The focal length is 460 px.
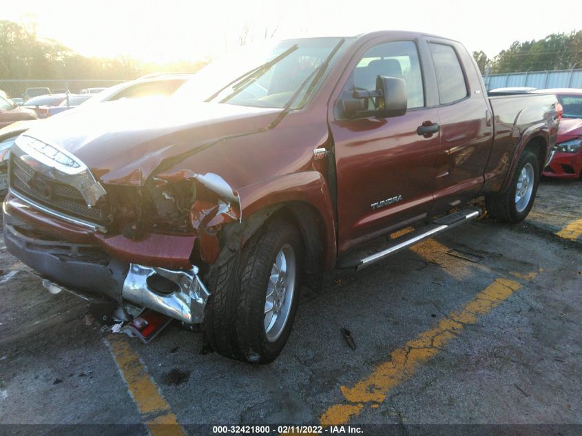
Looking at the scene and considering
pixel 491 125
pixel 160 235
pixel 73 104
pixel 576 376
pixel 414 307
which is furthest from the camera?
pixel 73 104

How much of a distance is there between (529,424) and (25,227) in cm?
301

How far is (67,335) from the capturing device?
10.2 ft

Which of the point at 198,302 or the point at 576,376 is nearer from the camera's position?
the point at 198,302

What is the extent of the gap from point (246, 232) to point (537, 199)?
6.14 meters

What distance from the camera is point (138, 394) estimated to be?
258 centimetres

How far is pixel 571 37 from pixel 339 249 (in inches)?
1917

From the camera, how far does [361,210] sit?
3254 mm

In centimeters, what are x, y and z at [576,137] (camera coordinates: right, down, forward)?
(496, -140, 798)

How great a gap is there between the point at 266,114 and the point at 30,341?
216 centimetres

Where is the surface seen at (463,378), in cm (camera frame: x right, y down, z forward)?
(104, 97, 278)

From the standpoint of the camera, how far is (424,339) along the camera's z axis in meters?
3.19

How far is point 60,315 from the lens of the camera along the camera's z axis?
3.37 meters

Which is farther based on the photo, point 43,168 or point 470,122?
point 470,122

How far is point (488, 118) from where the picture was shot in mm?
4539

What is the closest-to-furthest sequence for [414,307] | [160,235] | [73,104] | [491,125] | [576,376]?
[160,235] → [576,376] → [414,307] → [491,125] → [73,104]

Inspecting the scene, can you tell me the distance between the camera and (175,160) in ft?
7.54

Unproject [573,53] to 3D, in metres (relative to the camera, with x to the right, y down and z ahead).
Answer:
(24.63, -14.36, 40.03)

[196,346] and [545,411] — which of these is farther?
[196,346]

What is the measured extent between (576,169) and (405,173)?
20.0ft

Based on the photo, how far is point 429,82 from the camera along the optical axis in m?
3.91

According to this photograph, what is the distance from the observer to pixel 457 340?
319cm

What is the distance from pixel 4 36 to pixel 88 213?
3958 centimetres
